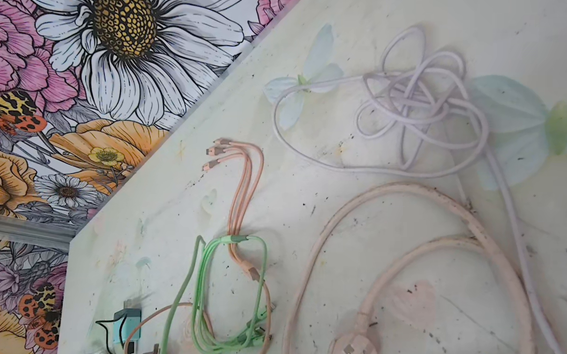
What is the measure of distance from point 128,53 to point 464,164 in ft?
1.564

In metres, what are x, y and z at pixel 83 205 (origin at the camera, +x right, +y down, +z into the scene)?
(-0.494, 0.071, 0.786)

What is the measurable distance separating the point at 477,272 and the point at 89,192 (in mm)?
802

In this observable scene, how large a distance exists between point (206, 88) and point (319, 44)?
0.256 m

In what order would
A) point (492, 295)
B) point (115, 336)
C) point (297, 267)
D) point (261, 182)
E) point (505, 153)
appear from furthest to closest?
1. point (115, 336)
2. point (261, 182)
3. point (297, 267)
4. point (505, 153)
5. point (492, 295)

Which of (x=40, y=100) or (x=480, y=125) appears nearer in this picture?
(x=480, y=125)

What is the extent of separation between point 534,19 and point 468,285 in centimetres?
17.7

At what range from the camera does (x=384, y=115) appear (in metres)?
0.289

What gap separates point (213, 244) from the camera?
37.7 centimetres

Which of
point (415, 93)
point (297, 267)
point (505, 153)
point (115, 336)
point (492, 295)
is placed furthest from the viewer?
point (115, 336)

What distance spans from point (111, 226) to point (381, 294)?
60.5 cm

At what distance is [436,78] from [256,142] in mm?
210

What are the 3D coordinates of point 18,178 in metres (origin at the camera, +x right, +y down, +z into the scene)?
(-0.553, 0.007, 0.677)

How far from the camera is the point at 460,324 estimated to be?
19.3cm

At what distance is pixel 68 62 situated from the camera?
500 mm

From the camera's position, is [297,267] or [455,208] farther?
[297,267]

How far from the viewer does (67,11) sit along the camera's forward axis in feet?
1.465

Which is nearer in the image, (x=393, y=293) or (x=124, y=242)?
(x=393, y=293)

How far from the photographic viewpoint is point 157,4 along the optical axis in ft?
1.494

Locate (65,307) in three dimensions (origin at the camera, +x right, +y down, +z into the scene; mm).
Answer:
(-517, 291, 714)

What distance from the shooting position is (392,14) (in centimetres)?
32.1

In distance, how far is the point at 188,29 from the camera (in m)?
0.488

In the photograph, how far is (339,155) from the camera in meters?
0.309
